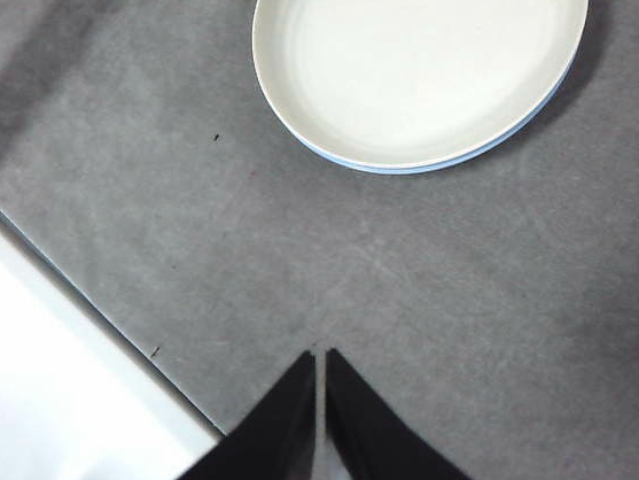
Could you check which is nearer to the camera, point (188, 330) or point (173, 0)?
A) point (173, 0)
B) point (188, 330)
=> B
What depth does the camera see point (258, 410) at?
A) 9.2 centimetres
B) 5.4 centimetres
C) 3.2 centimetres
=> A
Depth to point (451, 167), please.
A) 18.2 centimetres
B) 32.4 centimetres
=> B
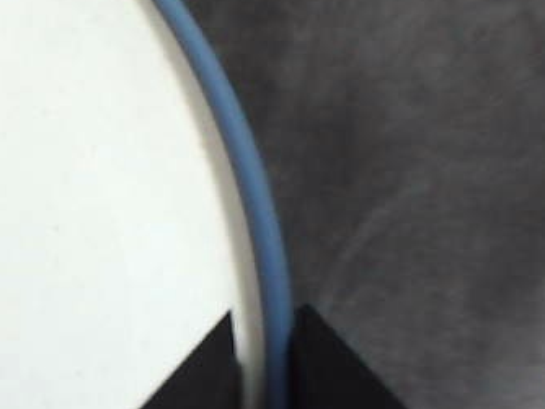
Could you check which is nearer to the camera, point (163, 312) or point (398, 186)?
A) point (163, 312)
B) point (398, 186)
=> A
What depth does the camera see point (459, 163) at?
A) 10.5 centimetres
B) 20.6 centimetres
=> B
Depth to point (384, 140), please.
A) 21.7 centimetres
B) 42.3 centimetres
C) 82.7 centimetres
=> A
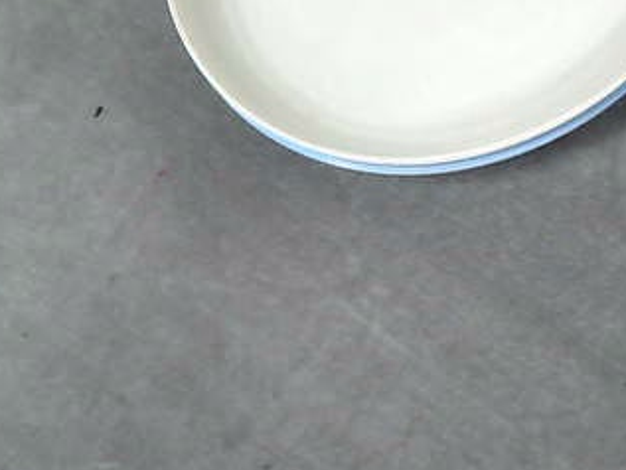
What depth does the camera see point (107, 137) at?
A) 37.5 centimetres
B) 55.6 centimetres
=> A
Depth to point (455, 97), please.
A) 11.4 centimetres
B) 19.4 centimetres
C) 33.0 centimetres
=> C
